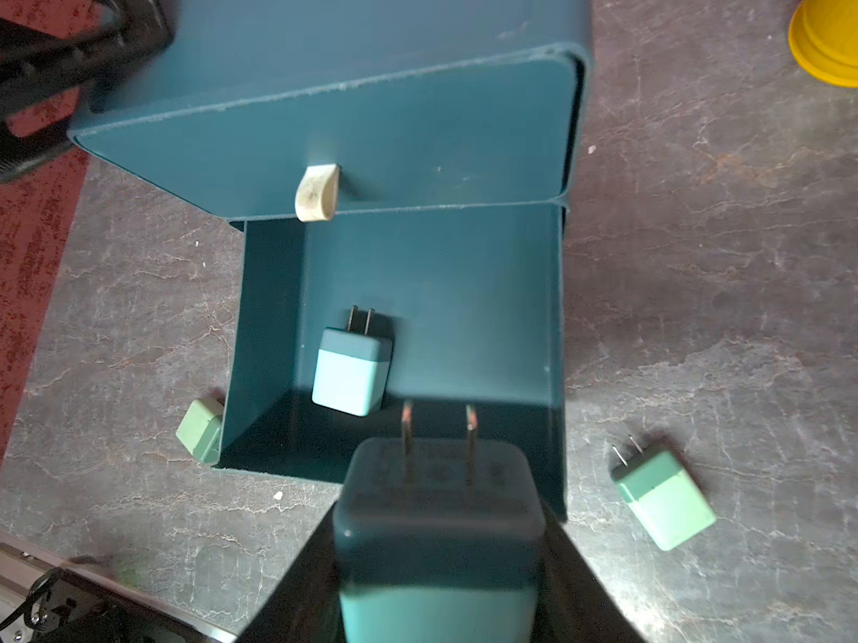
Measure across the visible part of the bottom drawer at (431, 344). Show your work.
Actual size ≈ 19.4 cm
Edge pixels: (237, 322), (562, 360)
Size in pixels = √((562 − 237)² + (360 − 322)²) = 327 px
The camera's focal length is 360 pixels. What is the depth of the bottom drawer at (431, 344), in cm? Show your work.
Distance = focal length × actual size ÷ size in pixels = 360 × 19.4 ÷ 327 = 21.4 cm
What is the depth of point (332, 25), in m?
0.11
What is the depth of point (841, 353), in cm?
23.6
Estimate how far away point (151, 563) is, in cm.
35.8
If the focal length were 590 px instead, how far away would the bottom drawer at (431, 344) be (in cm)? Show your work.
Distance = focal length × actual size ÷ size in pixels = 590 × 19.4 ÷ 327 = 35.0 cm
